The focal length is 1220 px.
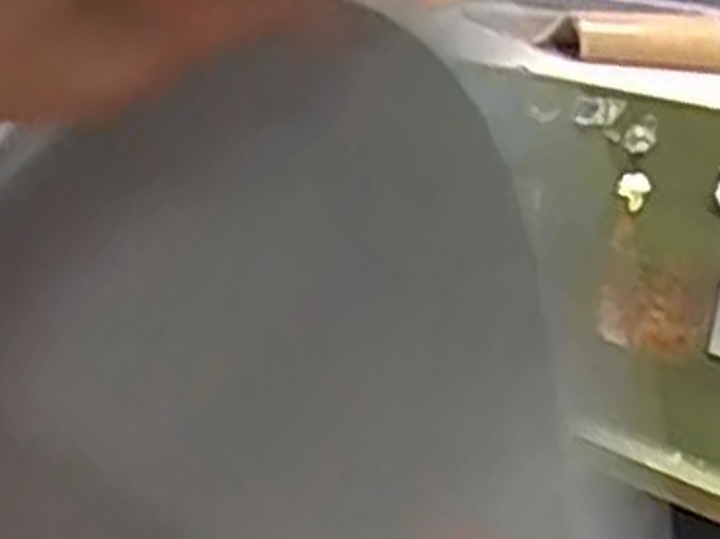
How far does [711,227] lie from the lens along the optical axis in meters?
0.899

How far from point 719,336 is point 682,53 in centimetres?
29.2

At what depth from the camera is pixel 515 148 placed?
0.993 m

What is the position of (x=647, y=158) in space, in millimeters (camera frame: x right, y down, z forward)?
(211, -82, 918)

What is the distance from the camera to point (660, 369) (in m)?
0.947

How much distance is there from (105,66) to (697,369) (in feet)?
2.595

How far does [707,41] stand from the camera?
3.539ft

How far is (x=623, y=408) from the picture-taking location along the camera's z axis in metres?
0.975

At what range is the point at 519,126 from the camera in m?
0.980

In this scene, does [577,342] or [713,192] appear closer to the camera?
[713,192]

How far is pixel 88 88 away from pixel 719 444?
80.4 cm

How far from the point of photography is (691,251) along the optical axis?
91.3 cm

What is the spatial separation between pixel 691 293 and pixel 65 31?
0.782 metres

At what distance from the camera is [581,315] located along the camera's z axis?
980 mm

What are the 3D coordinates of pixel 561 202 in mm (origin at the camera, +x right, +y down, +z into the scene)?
(158, -53, 976)

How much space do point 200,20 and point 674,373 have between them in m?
0.794

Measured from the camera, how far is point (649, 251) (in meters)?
0.933

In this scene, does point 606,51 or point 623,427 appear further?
point 606,51

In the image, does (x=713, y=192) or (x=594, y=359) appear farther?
(x=594, y=359)

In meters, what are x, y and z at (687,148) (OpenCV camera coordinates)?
(0.234, -0.087, 0.897)

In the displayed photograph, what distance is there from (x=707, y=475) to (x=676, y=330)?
4.28 inches
